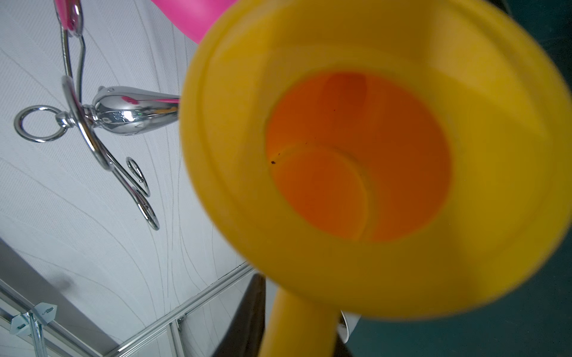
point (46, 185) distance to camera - 38.0 centimetres
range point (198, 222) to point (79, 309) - 34.3 centimetres
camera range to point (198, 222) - 63.4 centimetres
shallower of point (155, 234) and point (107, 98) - Point (107, 98)
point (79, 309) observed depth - 52.0 centimetres
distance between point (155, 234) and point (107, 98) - 47.3 centimetres
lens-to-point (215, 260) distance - 75.7 centimetres
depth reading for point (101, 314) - 56.9 centimetres
